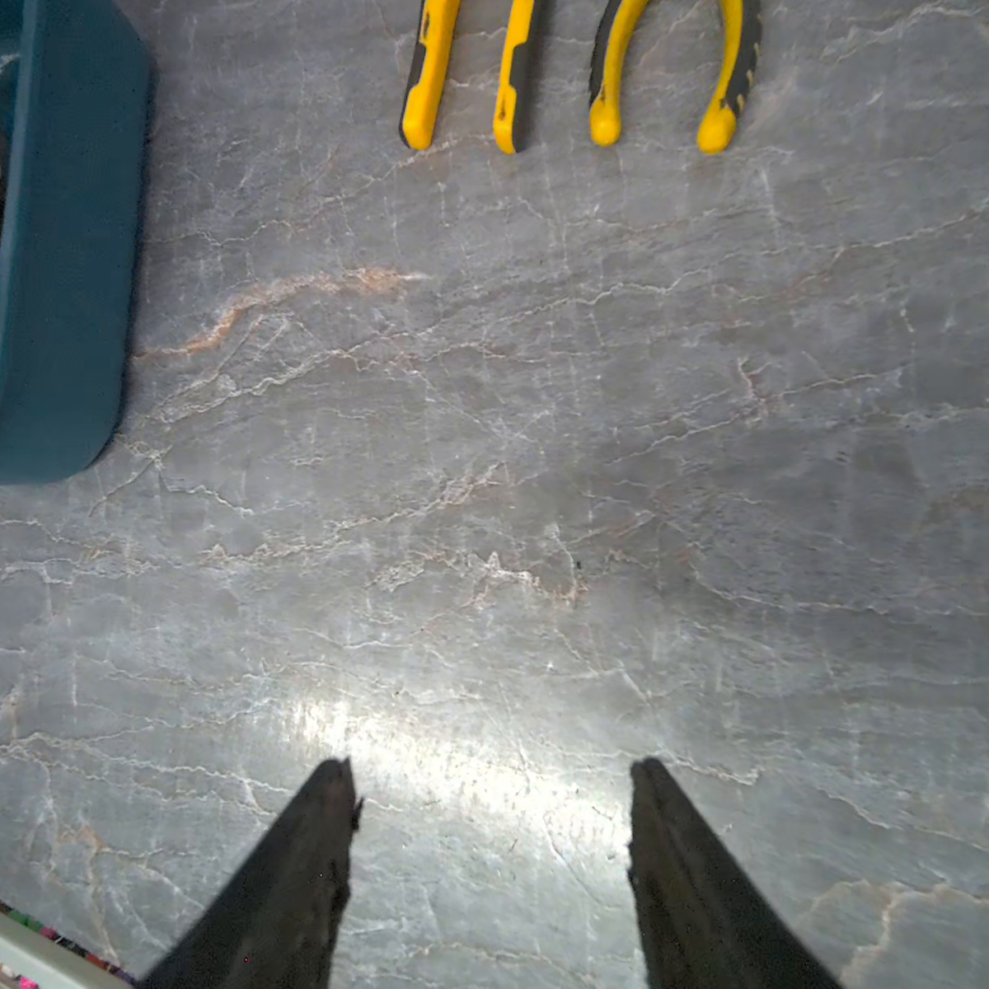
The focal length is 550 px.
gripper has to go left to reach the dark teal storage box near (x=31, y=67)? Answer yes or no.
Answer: Yes.
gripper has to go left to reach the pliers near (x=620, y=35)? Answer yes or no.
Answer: No.
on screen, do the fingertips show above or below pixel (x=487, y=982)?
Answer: Above.
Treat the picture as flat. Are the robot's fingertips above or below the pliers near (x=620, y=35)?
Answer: Below.
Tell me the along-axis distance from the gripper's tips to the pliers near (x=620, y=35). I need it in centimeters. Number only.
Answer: 19.3
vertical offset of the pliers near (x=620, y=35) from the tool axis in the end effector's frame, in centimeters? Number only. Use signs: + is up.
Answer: 13.4
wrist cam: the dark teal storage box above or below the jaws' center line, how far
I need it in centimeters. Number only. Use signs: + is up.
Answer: 12.5
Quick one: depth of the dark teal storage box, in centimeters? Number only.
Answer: 21.0
